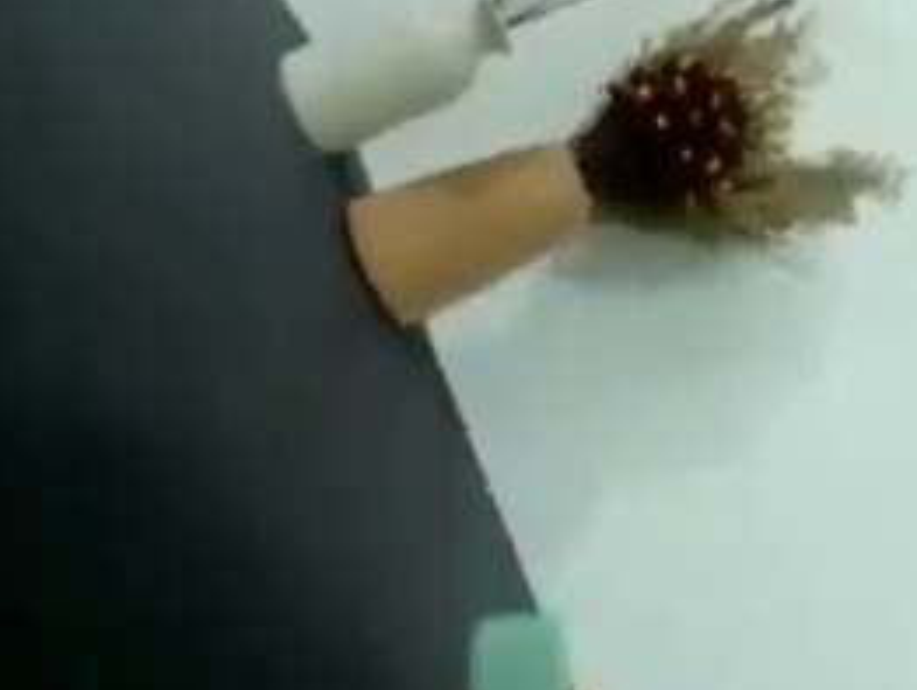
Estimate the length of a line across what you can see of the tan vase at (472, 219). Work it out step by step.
Physical size ≈ 7.4 cm
Edge pixels: (447, 169), (502, 278)
Apparent size = sqrt((502 - 447)^2 + (278 - 169)^2) = 122 px
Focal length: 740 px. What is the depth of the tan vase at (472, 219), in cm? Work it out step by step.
Distance from the camera = focal length * physical size / apparent size = 740 * 7.4 / 122 = 44.9 cm
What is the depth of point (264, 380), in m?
0.230
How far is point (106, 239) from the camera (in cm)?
16.0
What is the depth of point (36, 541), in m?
0.102
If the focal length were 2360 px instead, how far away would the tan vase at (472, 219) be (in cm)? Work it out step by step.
Distance from the camera = focal length * physical size / apparent size = 2360 * 7.4 / 122 = 143.1 cm
